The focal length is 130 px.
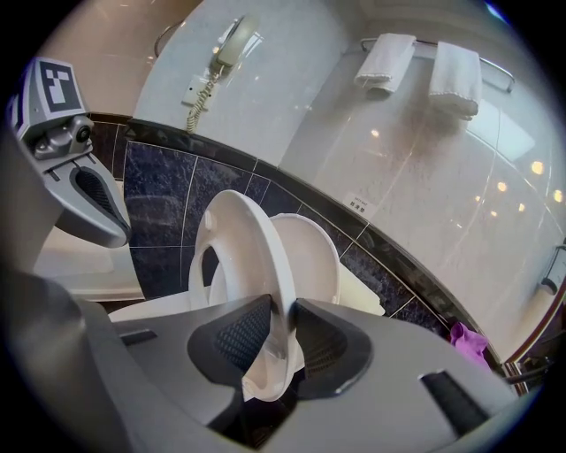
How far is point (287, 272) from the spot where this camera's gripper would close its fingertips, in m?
0.02

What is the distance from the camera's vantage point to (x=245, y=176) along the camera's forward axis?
1.754ft

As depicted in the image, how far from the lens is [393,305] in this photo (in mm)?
284

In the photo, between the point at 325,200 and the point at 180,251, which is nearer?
the point at 325,200

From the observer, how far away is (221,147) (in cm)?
40.2

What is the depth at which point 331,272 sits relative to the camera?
0.21 meters

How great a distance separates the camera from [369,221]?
345 mm

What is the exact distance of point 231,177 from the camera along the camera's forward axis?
0.50 m

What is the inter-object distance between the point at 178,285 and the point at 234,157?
30.12 inches

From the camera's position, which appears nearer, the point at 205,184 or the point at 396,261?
the point at 396,261

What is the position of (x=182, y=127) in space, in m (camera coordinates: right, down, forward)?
(-0.309, -0.311, 0.289)

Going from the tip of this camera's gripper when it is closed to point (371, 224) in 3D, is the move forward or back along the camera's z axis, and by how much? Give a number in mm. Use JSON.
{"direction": "forward", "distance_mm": 233}

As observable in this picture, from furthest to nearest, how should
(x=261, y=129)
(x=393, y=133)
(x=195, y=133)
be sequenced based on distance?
(x=261, y=129)
(x=195, y=133)
(x=393, y=133)

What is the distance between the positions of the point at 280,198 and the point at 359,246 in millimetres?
372

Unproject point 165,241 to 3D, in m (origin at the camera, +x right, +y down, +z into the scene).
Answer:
(-0.509, 0.046, 0.464)

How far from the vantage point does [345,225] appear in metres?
0.39

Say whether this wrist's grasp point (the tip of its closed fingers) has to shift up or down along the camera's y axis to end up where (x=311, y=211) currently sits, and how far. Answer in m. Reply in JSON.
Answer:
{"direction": "up", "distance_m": 0.119}

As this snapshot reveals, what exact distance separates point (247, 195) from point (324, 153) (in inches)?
14.70

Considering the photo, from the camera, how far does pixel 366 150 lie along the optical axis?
0.34 meters

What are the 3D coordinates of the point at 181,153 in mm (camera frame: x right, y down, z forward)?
(-331, -248, 335)

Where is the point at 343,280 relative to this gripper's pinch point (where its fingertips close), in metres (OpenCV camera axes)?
(0.161, 0.079, 0.213)

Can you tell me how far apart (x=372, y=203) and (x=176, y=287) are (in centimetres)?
103.1

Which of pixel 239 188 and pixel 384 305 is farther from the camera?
pixel 239 188

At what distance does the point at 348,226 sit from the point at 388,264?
0.509 feet

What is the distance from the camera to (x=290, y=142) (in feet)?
1.80

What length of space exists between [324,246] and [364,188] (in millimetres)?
256

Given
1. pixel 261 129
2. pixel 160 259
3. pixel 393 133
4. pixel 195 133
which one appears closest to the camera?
pixel 393 133
